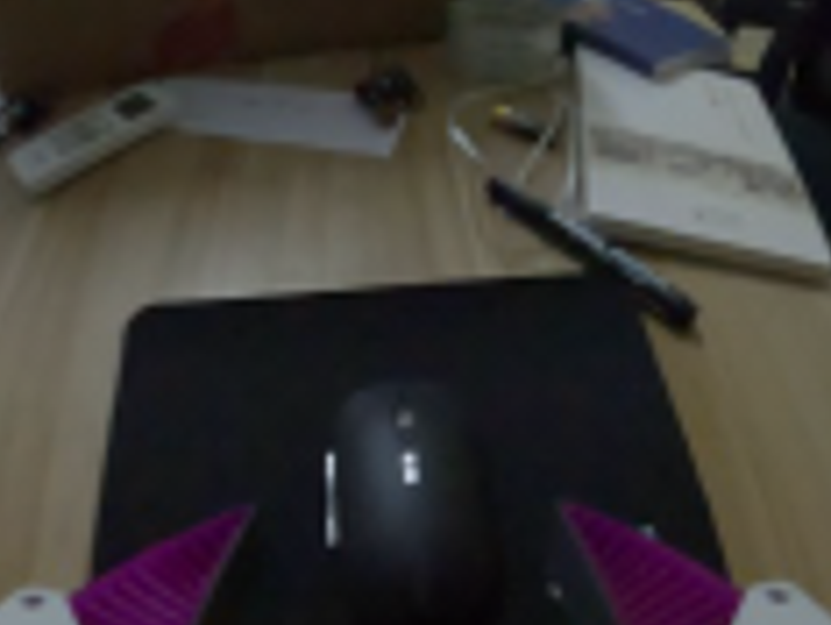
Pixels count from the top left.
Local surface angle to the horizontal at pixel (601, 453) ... 1°
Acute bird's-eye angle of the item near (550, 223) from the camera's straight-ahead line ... 47°
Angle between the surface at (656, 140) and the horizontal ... 1°
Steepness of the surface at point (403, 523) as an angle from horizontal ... 13°
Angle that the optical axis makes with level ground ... 49°
